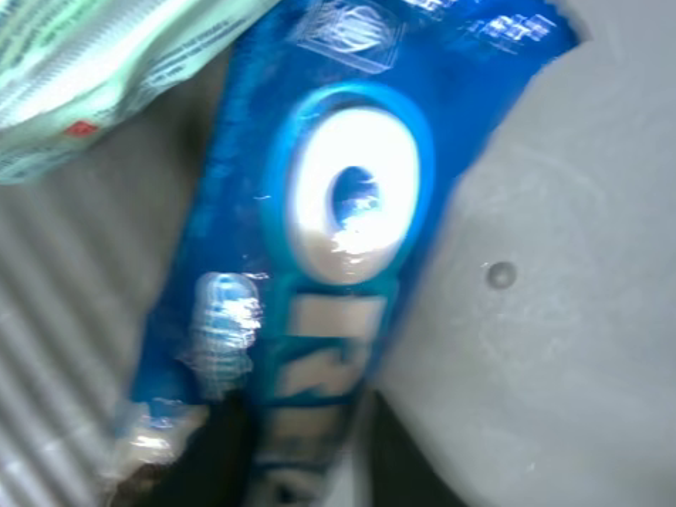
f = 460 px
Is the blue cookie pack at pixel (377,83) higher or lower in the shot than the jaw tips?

higher

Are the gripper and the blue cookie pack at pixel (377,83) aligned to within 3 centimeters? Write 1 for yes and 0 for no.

0

